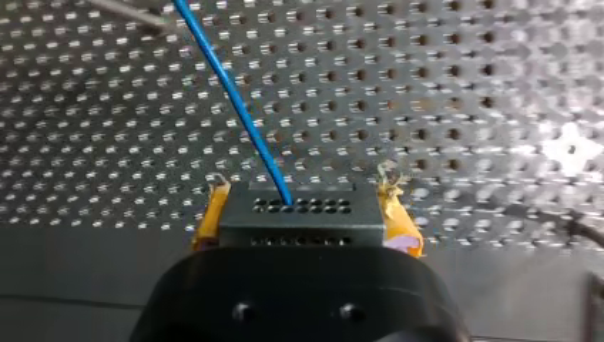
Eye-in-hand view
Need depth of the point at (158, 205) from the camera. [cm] 33.7 centimetres.
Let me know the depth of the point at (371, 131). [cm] The camera is 29.0 centimetres from the point at (371, 131).
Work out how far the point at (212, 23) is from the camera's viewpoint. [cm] 30.3 centimetres, roughly.
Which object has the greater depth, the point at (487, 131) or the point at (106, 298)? Looks like the point at (106, 298).
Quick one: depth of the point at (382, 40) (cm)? Looks like 28.1 centimetres.
